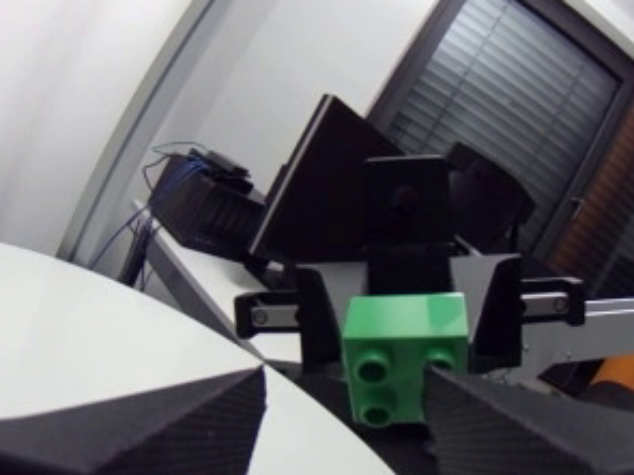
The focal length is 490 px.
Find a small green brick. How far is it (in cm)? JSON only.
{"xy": [402, 329], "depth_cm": 12.0}
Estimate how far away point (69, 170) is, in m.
1.060
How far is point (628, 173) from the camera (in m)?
2.773
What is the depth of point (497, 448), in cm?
7.1
